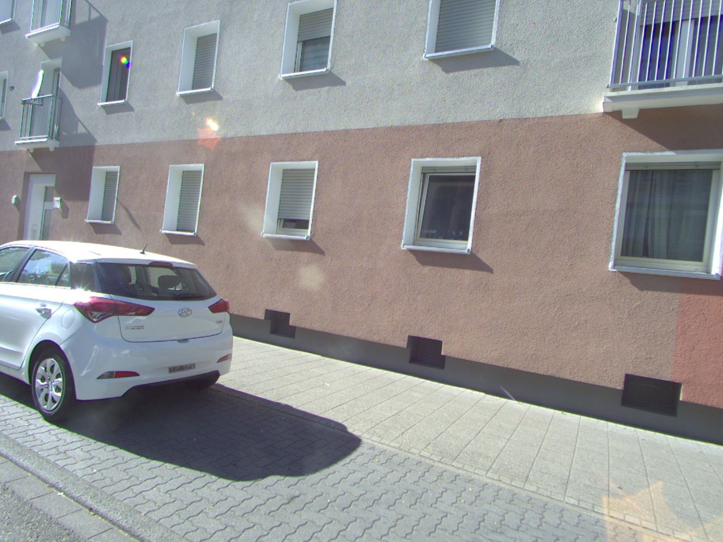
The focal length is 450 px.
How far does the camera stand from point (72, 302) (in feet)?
12.3

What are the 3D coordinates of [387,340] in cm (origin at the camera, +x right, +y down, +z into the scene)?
(41, 104, 688)

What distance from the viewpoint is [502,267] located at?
6.13 metres

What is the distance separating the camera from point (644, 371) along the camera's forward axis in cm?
525

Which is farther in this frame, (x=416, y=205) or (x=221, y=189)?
(x=221, y=189)

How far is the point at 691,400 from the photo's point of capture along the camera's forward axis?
501cm

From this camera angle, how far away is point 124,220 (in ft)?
33.8

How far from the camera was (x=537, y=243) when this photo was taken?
594cm

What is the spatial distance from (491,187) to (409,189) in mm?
1239

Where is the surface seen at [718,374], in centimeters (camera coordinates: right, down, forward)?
(399, 111, 494)

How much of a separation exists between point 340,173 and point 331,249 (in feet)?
4.05

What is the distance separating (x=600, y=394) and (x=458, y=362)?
6.08ft

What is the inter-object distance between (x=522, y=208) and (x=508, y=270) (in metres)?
0.83

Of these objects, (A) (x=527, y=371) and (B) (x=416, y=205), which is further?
(B) (x=416, y=205)

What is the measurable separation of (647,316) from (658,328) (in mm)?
171

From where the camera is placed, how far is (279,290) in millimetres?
7952

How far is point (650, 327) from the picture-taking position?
525 cm

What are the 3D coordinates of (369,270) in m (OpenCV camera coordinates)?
(0.13, 0.00, 7.13)

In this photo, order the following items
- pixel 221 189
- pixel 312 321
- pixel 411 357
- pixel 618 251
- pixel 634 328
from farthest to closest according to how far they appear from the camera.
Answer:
pixel 221 189
pixel 312 321
pixel 411 357
pixel 618 251
pixel 634 328

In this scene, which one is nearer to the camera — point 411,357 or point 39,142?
point 411,357

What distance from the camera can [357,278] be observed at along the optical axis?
7.22 meters

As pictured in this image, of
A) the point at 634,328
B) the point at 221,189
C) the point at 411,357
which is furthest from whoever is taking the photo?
the point at 221,189

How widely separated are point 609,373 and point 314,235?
15.7 feet
